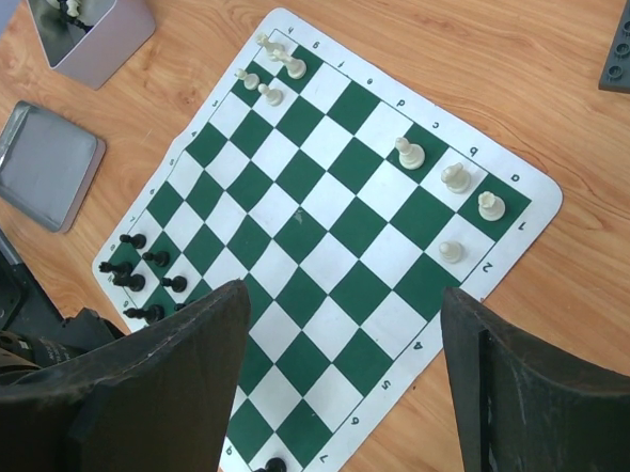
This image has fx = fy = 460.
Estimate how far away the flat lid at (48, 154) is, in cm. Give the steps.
True span ≈ 12.6 cm
Edge pixels: (20, 211), (66, 118)
Apparent span = √((66 - 20)² + (211 - 118)²) = 104 px
Depth = focal length · true span / apparent span = 460 · 12.6 / 104 = 55.7 cm
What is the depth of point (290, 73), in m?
0.41
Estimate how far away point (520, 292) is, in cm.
30.8
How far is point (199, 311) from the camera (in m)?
0.12
